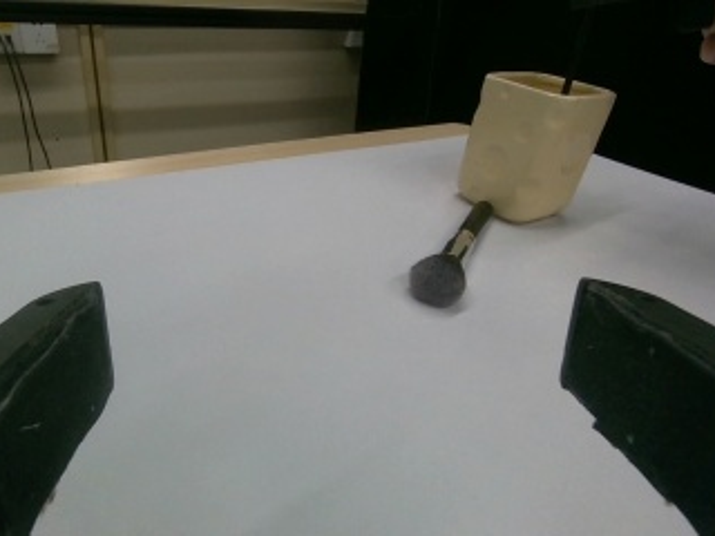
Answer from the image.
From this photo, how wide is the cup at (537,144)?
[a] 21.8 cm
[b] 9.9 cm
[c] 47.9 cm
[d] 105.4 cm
b

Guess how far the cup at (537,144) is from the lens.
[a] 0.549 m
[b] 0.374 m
b

